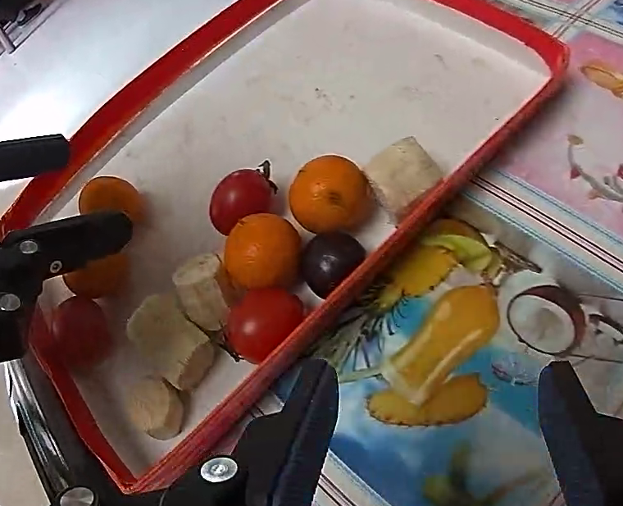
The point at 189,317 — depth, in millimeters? 217 mm
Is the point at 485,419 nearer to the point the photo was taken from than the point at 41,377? Yes
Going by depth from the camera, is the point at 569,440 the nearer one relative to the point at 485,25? Yes
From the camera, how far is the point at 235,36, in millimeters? 320 mm
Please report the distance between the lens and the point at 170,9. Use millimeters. 2198 mm
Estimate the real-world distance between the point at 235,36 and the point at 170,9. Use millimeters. 2237 mm
